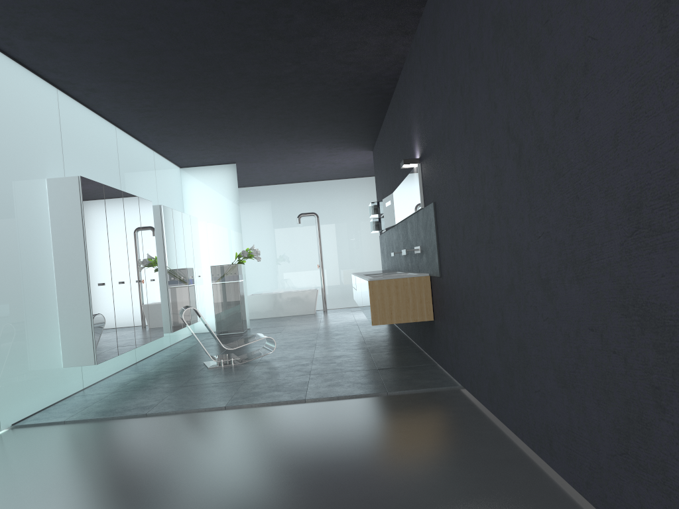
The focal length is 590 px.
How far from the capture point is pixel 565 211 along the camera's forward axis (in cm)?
286

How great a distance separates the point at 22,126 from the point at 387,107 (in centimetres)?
547

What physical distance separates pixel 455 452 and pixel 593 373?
1.43 m

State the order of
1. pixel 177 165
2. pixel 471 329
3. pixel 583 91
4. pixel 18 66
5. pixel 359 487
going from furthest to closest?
pixel 177 165
pixel 18 66
pixel 471 329
pixel 359 487
pixel 583 91

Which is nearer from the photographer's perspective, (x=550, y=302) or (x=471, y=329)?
(x=550, y=302)

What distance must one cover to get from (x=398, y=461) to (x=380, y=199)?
9007 mm

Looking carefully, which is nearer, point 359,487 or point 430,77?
point 359,487

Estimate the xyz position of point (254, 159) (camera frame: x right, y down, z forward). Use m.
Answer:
(-1.90, -2.41, 13.11)

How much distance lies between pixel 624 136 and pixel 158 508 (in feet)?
10.00

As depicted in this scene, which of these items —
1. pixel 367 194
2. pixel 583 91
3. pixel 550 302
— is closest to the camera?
pixel 583 91

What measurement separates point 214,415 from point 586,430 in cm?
357

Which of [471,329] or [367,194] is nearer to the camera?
[471,329]

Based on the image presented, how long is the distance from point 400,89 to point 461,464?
5837 millimetres

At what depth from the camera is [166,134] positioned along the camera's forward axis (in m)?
10.2

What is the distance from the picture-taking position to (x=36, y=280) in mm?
6411

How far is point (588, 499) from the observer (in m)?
2.89

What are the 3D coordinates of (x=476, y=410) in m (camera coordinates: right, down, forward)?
(1.13, 1.18, 4.86)

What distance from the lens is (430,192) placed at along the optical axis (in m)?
6.48

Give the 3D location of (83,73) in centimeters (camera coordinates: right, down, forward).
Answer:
(-301, -229, 692)

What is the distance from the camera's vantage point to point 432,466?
12.0ft

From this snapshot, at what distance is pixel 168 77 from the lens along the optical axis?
7.34 metres

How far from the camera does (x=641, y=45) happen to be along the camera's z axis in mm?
2082

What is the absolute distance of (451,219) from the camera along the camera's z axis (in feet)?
18.1
